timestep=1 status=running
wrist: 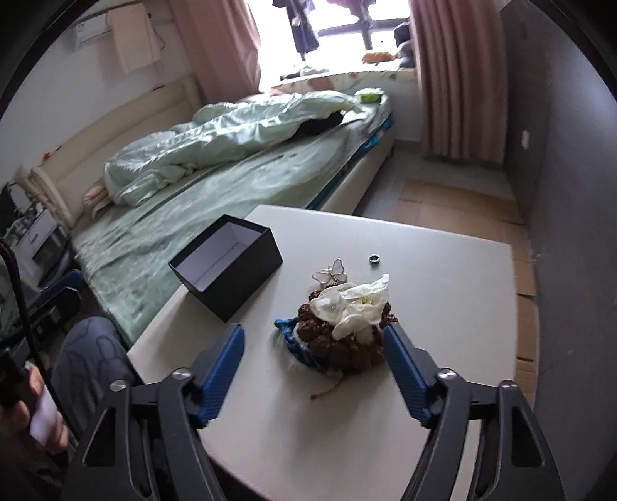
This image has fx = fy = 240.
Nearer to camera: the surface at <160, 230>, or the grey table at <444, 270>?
the grey table at <444, 270>
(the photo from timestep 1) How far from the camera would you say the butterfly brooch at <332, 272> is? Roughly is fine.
28 centimeters
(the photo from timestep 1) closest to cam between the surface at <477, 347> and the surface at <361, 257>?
the surface at <477, 347>
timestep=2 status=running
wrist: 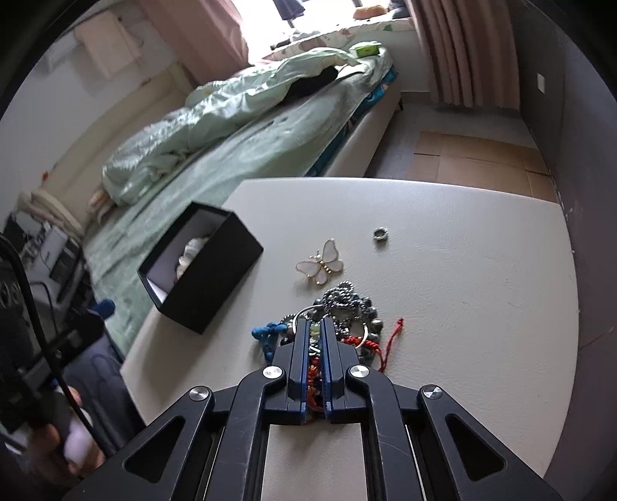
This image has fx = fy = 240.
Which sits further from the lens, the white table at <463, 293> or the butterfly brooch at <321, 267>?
the butterfly brooch
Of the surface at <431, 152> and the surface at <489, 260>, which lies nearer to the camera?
the surface at <489, 260>
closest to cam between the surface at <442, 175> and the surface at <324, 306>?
the surface at <324, 306>
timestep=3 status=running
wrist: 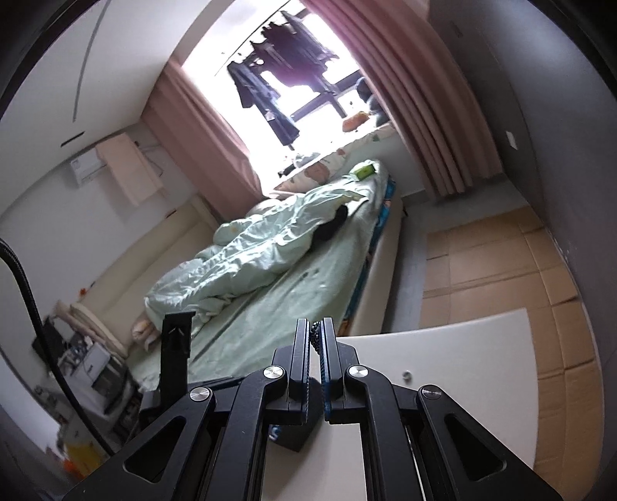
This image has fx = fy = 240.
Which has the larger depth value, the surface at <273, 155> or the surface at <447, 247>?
the surface at <273, 155>
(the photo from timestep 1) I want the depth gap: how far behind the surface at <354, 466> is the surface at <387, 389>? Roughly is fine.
4 centimeters
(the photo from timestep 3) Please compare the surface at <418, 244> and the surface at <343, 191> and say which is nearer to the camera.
the surface at <343, 191>
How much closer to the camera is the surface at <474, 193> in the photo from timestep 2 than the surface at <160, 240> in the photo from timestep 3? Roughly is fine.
191 centimeters
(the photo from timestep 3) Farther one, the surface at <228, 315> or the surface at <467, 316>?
the surface at <228, 315>
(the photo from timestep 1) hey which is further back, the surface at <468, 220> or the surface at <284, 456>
the surface at <468, 220>
